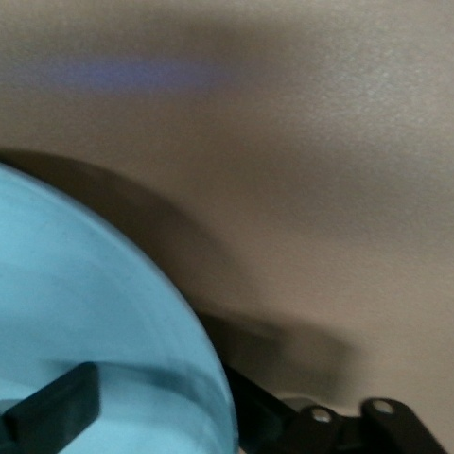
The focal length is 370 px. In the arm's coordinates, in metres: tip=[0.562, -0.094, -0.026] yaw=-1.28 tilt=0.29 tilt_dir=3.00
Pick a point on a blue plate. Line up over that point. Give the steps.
Blue plate: pixel (8, 286)
Spot straight below the gripper: (157, 361)
Error right in the picture ≈ -0.046 m
Error up in the picture ≈ 0.051 m
Picture right, in the arm's axes = (cos(yaw), sin(yaw)) = (cos(-1.28), sin(-1.28)) = (0.287, -0.958)
Picture up, in the arm's axes = (-sin(yaw), cos(yaw)) = (0.958, 0.287)
Move = error right · picture right + error up · picture up = -0.046 · (0.287, -0.958) + 0.051 · (0.958, 0.287) = (0.036, 0.059) m
Goal = tip + move = (0.562, -0.094) + (0.036, 0.059) = (0.598, -0.035) m
Length of the move = √(0.036² + 0.059²) = 0.069 m
Lined up to begin with (within 0.02 m)? 0.069 ≥ 0.02, so no
